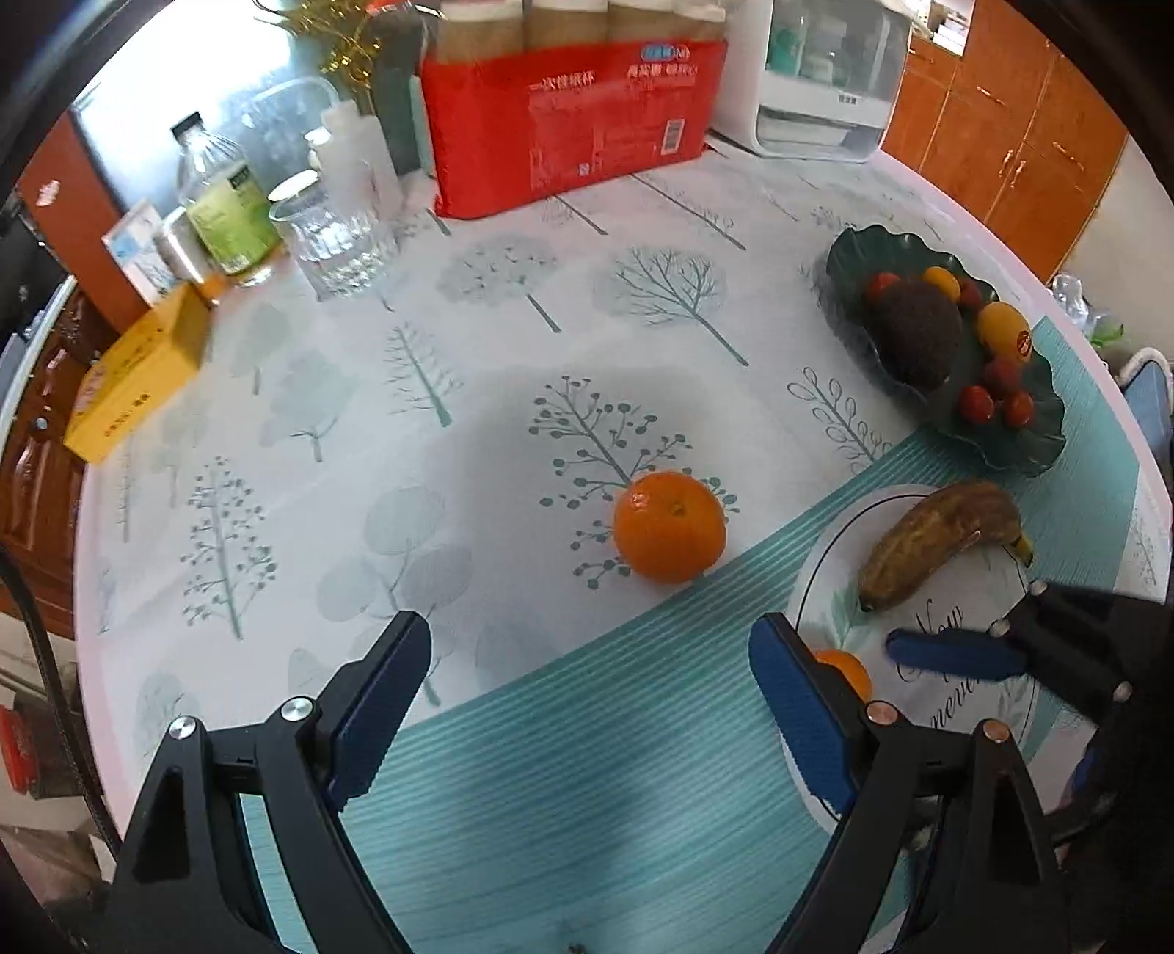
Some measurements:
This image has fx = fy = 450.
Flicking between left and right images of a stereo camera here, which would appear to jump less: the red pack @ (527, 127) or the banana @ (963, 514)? the red pack
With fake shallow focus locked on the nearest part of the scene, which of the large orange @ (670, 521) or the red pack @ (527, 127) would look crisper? the large orange
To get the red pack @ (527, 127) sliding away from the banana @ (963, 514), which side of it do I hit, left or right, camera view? right
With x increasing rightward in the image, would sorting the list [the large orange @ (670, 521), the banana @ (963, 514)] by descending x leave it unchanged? no
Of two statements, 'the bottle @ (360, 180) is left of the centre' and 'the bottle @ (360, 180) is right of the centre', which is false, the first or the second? the second
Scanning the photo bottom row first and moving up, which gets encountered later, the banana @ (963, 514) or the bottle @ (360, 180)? the bottle
